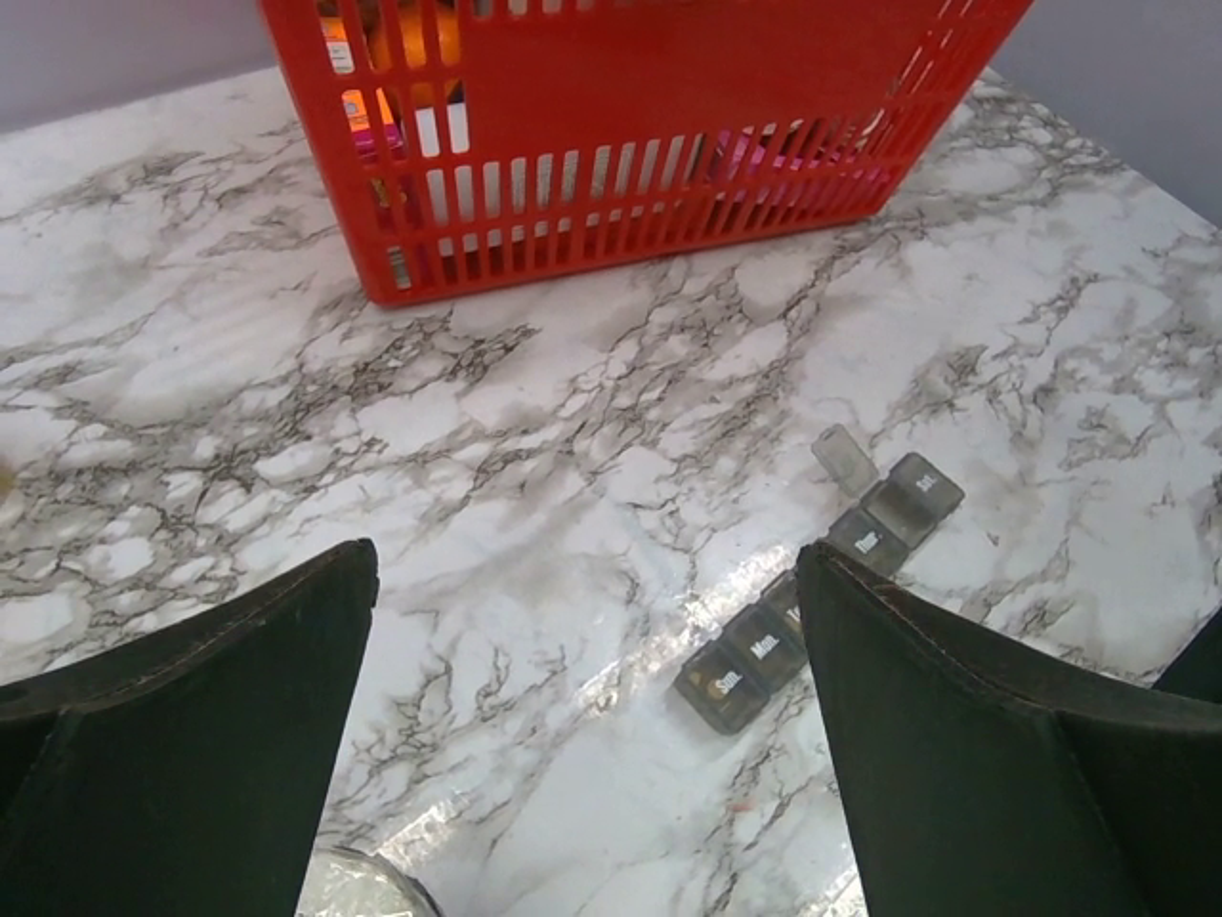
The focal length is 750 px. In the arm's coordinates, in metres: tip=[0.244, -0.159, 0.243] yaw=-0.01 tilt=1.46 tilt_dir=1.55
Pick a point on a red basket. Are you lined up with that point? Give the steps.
Red basket: at (631, 191)
Spot straight below the gripper: (546, 784)
Error right in the picture ~ 0.031 m
Error up in the picture ~ 0.309 m
Picture right, in the arm's axes = (cos(yaw), sin(yaw)) = (cos(-0.01), sin(-0.01)) = (1.000, -0.010)
Picture up, in the arm's axes = (-sin(yaw), cos(yaw)) = (0.010, 1.000)
Move = error right * picture right + error up * picture up = 0.031 * (1.000, -0.010) + 0.309 * (0.010, 1.000) = (0.034, 0.309) m
Goal = tip + move = (0.244, -0.159) + (0.034, 0.309) = (0.278, 0.150) m
Distance to move = sqrt(0.034**2 + 0.309**2) = 0.311 m
Lined up (within 0.02 m)? 0.311 >= 0.02, so no
